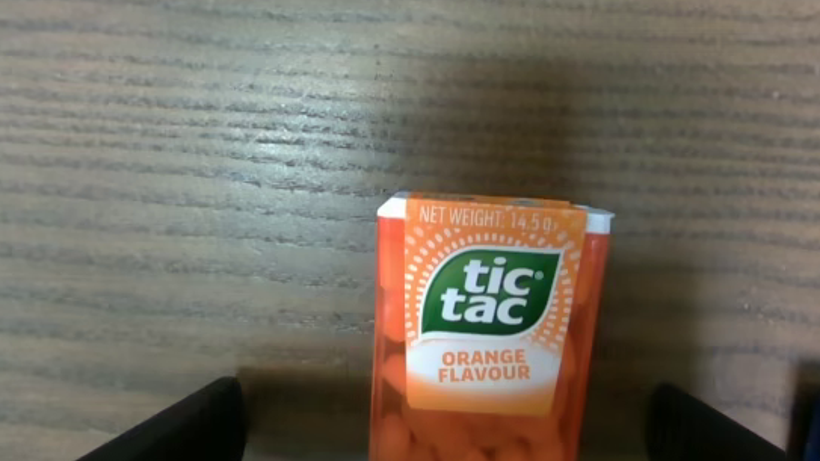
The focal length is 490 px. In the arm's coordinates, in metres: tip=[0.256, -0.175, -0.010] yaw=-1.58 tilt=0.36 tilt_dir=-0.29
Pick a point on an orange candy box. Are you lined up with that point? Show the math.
Orange candy box: at (491, 355)
Going straight down, the gripper lands at: (437, 411)
Offset right in the image ≈ 0.007 m
Offset up in the image ≈ 0.019 m
Image right, in the arm's axes = (cos(yaw), sin(yaw)) = (cos(-1.58), sin(-1.58)) = (-0.009, -1.000)
Image up, in the arm's axes = (-sin(yaw), cos(yaw)) = (1.000, -0.009)
Move = offset right × image right + offset up × image up = 0.007 × (-0.009, -1.000) + 0.019 × (1.000, -0.009) = (0.019, -0.007) m
Target = tip + move = (0.256, -0.175) + (0.019, -0.007) = (0.275, -0.182) m
Distance to move = √(0.019² + (-0.007)²) = 0.02025 m
Lined up (within 0.02 m)? 0.02025 ≥ 0.02, so no
